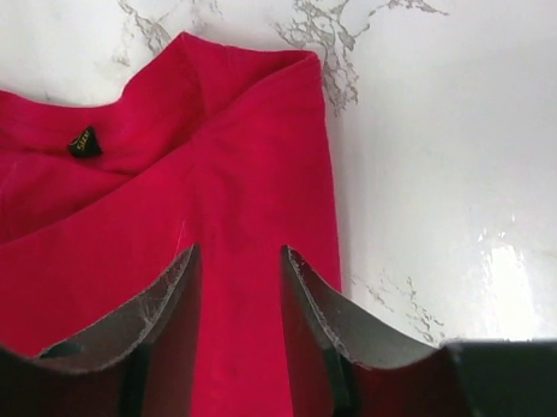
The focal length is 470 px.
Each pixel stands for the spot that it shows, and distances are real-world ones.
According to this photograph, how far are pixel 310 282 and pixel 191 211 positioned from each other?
0.108 m

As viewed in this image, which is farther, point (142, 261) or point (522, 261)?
point (142, 261)

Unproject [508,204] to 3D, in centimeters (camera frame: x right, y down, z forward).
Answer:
(8.9, -0.2, 18.7)

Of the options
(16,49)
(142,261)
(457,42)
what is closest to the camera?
(457,42)

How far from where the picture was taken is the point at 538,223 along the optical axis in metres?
0.185

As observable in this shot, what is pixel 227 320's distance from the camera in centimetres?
20.1

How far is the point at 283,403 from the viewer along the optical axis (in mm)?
205

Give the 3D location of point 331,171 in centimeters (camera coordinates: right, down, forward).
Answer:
(2.1, -1.5, 19.2)

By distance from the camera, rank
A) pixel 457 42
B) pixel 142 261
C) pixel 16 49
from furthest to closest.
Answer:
pixel 16 49 → pixel 142 261 → pixel 457 42

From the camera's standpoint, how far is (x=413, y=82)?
19.1cm

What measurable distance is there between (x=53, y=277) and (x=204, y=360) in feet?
0.295

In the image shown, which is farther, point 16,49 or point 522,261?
point 16,49

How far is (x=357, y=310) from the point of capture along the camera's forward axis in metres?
0.096

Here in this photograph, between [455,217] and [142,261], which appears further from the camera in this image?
[142,261]

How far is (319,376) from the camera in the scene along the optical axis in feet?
0.253

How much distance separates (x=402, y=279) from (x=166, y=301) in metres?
0.127

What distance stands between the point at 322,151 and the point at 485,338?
0.100m

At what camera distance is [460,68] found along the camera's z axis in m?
0.186

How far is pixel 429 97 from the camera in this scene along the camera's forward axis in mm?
190

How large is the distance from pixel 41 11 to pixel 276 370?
0.710 ft

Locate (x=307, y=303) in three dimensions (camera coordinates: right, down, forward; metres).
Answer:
(0.006, 0.020, 0.100)

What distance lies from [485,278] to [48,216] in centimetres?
20.1

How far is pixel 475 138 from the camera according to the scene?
0.187 m
